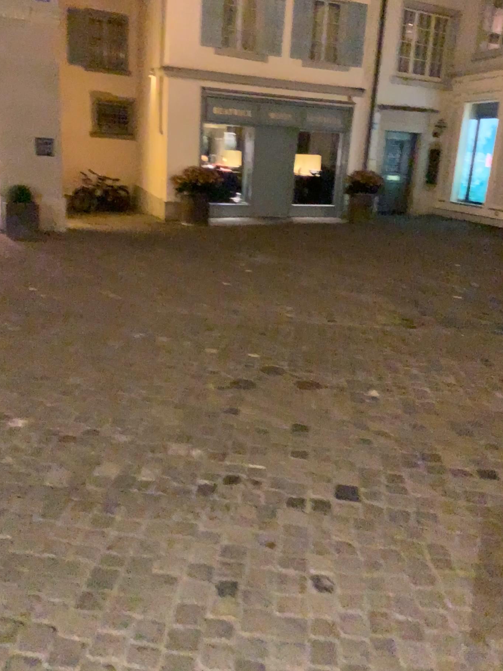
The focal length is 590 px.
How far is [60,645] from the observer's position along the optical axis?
1.72 meters

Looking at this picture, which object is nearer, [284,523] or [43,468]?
[284,523]

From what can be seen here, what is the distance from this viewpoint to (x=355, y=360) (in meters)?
4.23

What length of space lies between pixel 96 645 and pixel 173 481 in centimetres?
94

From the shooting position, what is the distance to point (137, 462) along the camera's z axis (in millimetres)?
2764

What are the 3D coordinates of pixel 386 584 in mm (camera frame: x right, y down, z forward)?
(467, 863, 2067)

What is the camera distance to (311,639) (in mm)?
1804

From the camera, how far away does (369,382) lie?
151 inches

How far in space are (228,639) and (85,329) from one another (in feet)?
10.4

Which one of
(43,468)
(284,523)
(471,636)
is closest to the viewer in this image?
(471,636)

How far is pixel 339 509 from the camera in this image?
2499mm

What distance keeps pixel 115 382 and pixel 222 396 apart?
26.9 inches

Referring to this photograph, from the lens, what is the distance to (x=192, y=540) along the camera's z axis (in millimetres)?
2246

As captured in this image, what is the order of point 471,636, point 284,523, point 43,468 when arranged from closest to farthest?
1. point 471,636
2. point 284,523
3. point 43,468

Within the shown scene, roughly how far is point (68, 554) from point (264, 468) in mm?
984

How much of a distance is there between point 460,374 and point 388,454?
1.39 m

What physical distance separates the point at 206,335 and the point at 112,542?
2538mm

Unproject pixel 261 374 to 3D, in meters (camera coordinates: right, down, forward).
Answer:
(0.07, 0.25, 3.88)

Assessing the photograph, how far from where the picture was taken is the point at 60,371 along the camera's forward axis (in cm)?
372

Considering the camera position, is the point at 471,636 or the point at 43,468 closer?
the point at 471,636

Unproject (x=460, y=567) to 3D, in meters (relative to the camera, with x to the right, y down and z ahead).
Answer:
(0.77, 0.85, 2.18)

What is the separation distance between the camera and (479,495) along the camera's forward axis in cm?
266
